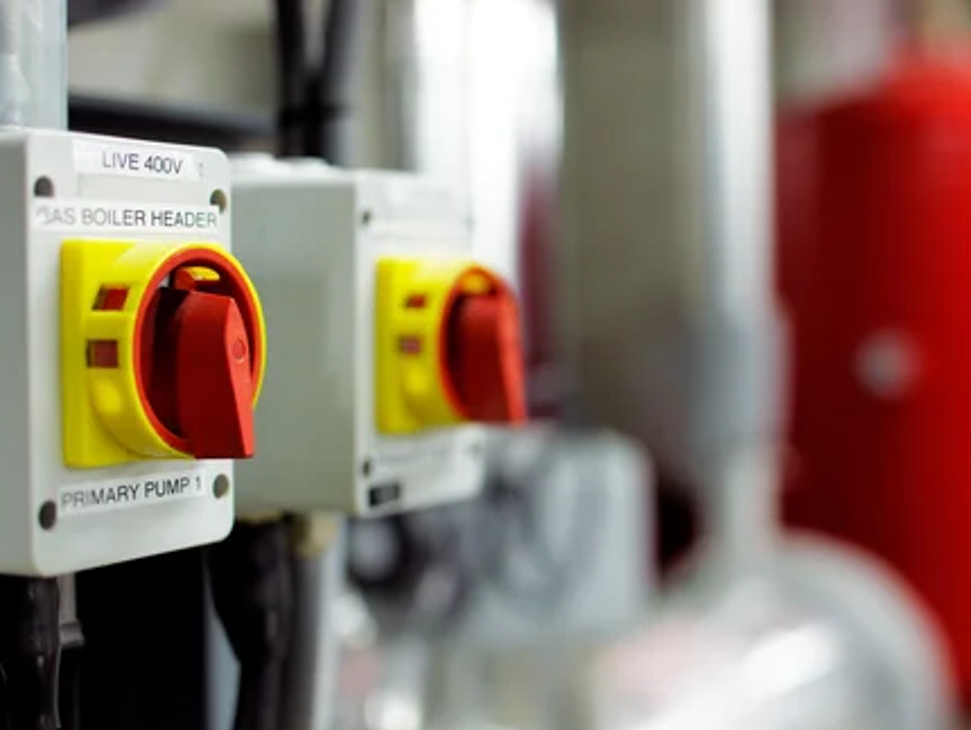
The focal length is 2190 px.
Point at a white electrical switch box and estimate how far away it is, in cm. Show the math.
Location: (369, 342)
Endpoints: (342, 170), (400, 509)
Apparent span = sqrt((400 - 342)**2 + (509 - 170)**2) = 344 px
Actual span ~ 12.1 cm
Depth = focal length * actual span / apparent span = 2190 * 12.1 / 344 = 77.0 cm
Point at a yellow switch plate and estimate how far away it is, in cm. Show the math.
Location: (116, 335)
Endpoints: (100, 466), (134, 242)
Apparent span = sqrt((134 - 100)**2 + (466 - 242)**2) = 227 px
Actual span ~ 6.3 cm
Depth = focal length * actual span / apparent span = 2190 * 6.3 / 227 = 60.8 cm
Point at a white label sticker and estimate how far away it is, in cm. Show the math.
Location: (125, 218)
Endpoints: (32, 215), (222, 220)
Apparent span = sqrt((222 - 32)**2 + (220 - 215)**2) = 190 px
Actual span ~ 5.4 cm
Depth = focal length * actual span / apparent span = 2190 * 5.4 / 190 = 62.2 cm
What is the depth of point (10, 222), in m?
0.599
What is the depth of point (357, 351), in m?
0.757
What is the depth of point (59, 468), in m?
0.611
